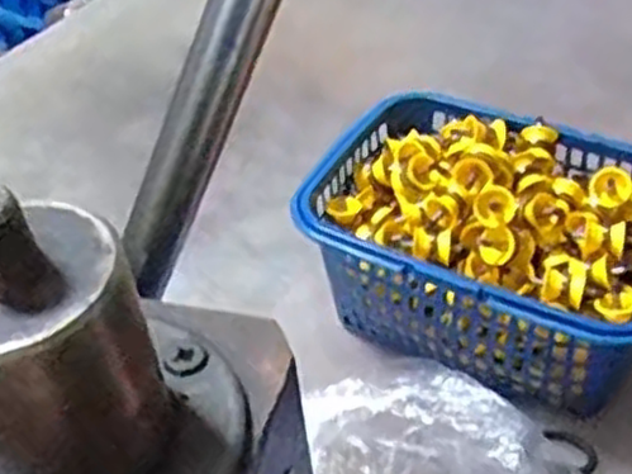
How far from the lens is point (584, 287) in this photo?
0.528m

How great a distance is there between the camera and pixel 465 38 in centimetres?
93.9

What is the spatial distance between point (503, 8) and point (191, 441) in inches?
35.20

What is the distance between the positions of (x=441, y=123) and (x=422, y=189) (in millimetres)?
90

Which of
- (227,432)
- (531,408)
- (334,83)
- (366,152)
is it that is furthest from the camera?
(334,83)

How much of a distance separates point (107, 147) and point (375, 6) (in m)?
0.360

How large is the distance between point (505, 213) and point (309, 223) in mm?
120

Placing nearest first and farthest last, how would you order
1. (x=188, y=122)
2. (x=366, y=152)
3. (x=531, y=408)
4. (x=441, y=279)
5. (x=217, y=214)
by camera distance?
(x=188, y=122), (x=441, y=279), (x=531, y=408), (x=366, y=152), (x=217, y=214)

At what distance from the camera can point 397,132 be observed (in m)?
0.666

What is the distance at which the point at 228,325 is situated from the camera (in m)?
0.171

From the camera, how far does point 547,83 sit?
0.889 m

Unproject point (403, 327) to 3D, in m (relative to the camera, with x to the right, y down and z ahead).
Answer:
(0.057, 0.059, 0.588)

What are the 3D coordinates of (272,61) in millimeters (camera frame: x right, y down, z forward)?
(-43, -177, 910)

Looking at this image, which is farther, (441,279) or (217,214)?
(217,214)

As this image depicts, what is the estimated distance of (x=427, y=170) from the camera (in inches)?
23.38

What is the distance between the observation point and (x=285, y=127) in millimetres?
831

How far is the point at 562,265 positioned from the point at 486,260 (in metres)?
0.050

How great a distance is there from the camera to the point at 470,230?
566 millimetres

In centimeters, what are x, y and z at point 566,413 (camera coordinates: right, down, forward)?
(16.5, 11.6, 58.7)

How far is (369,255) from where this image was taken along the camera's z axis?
541mm

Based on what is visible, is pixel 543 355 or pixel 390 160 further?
pixel 390 160

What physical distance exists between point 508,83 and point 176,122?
2.499 feet

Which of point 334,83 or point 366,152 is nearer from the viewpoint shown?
point 366,152
